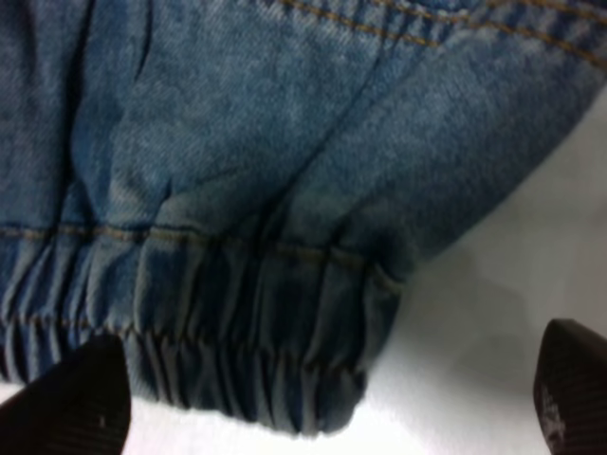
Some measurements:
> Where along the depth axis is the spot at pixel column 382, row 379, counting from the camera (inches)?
Approximately 6.1 in.
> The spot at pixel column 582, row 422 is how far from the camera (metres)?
That's 0.105 m.
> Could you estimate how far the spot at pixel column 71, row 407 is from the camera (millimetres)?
About 99 mm.
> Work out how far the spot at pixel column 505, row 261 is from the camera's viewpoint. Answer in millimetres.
I'd estimate 142 mm.
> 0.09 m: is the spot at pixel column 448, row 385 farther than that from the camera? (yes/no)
Yes.
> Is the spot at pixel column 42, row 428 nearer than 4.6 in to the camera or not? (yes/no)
Yes.
